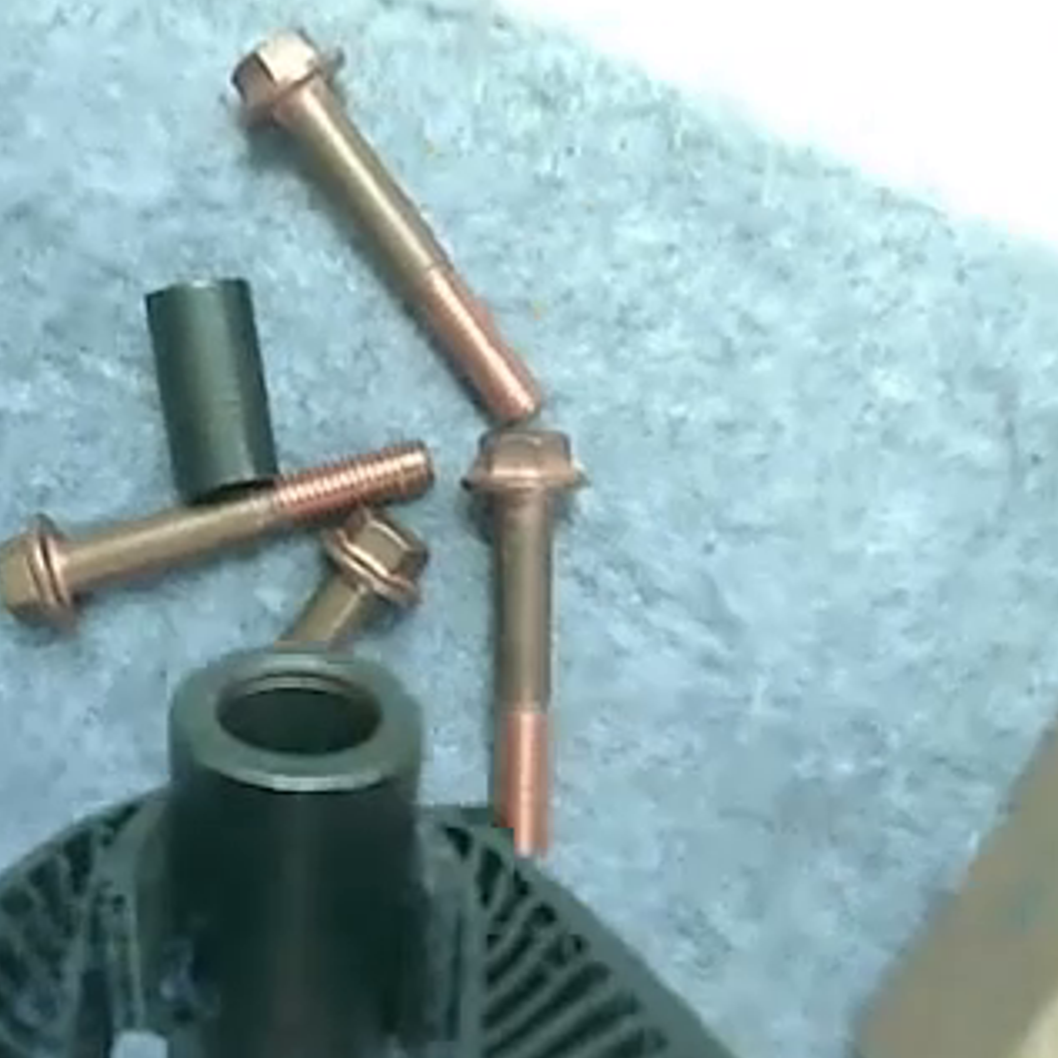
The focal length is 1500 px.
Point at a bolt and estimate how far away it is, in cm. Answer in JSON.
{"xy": [285, 78], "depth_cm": 24.1}
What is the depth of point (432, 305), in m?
0.252
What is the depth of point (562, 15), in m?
0.254
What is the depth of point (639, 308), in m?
0.257
